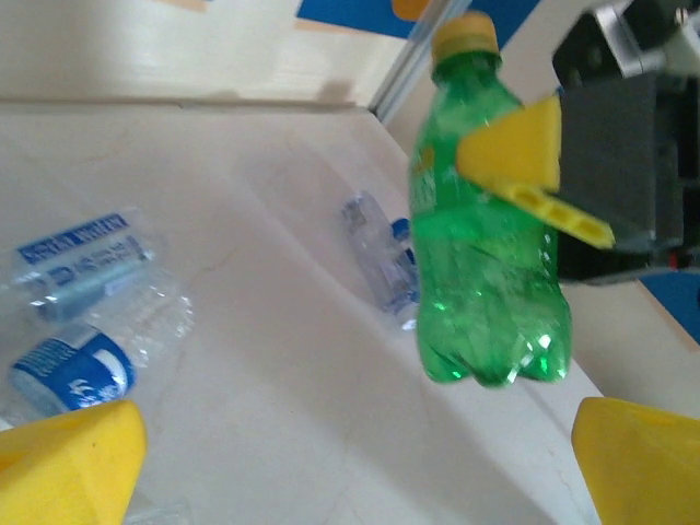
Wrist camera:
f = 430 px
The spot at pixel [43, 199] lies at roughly 392 mm from the camera.
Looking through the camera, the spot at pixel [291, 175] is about 583 mm away.
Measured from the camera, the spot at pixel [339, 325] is 471 mm away.
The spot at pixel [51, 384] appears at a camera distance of 257 mm.
